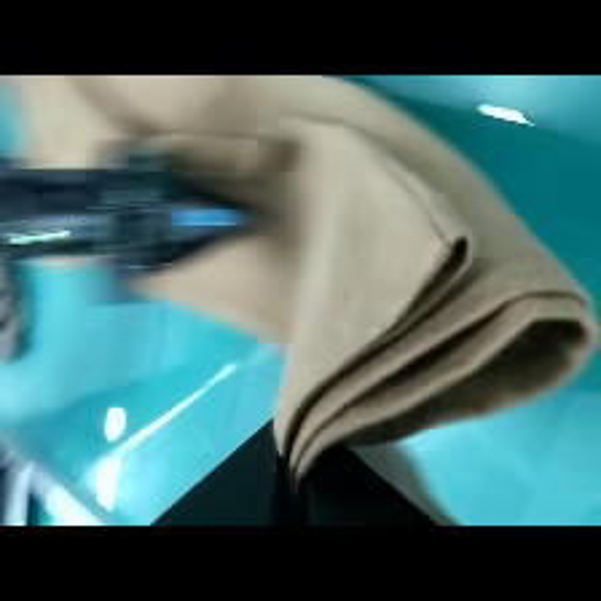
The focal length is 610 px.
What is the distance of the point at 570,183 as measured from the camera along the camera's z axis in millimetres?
324

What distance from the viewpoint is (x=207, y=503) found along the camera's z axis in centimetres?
13.6

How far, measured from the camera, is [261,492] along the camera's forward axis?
143mm

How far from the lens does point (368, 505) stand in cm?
13.3

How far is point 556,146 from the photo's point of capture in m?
0.325

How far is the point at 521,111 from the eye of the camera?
331 mm
